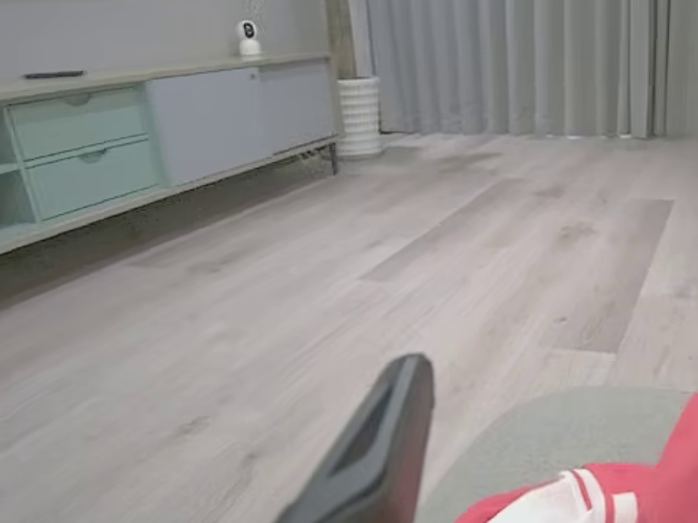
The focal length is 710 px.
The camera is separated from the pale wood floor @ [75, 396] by one hundred forty-seven centimetres.
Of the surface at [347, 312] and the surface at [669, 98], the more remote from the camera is the surface at [669, 98].
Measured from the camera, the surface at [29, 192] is two hundred three centimetres away.
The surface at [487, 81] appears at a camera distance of three hundred eighty-five centimetres.
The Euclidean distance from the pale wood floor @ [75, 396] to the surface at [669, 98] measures three hundred three centimetres.
